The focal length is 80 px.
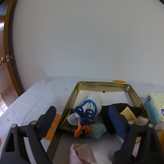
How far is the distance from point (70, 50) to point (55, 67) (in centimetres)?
14.1

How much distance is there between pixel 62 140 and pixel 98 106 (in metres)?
0.110

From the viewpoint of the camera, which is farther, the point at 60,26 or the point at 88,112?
the point at 60,26

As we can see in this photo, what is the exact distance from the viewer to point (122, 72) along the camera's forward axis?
1.160 feet

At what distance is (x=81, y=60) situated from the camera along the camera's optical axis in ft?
1.259

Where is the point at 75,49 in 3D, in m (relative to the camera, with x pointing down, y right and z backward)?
(-0.163, -0.033, -0.361)

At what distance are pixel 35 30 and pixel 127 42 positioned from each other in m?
0.519

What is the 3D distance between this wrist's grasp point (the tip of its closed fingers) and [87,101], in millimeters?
41

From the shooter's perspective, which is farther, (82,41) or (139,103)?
(82,41)

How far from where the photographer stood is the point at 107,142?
0.113m

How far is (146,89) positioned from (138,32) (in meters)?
0.281

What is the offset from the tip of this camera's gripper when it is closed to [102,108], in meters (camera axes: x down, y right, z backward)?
(0.023, 0.048, -0.047)

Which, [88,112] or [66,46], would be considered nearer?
[88,112]

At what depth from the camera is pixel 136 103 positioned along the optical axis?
177 millimetres

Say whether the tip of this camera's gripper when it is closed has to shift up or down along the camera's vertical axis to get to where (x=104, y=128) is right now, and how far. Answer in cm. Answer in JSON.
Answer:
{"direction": "down", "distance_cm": 4.9}

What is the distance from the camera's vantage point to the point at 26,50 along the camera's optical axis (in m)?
0.418

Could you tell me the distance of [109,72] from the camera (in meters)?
0.375

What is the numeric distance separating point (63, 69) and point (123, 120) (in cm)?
41.3

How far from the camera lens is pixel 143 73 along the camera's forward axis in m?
0.320

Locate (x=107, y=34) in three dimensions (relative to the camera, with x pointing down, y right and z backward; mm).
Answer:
(-215, 114, -290)

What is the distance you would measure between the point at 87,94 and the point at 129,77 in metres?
0.258

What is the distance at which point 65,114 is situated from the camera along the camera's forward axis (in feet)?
0.524

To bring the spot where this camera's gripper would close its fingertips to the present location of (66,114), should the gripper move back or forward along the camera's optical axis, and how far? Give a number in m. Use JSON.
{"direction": "forward", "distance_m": 0.036}

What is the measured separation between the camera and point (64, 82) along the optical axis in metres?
0.380

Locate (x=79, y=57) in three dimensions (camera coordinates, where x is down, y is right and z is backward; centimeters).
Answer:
(-12.2, -1.4, -37.9)

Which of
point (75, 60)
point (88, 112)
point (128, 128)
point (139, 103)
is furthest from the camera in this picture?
point (75, 60)

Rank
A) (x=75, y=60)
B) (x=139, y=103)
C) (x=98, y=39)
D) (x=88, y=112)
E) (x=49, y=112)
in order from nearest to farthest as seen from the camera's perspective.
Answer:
(x=49, y=112), (x=88, y=112), (x=139, y=103), (x=98, y=39), (x=75, y=60)
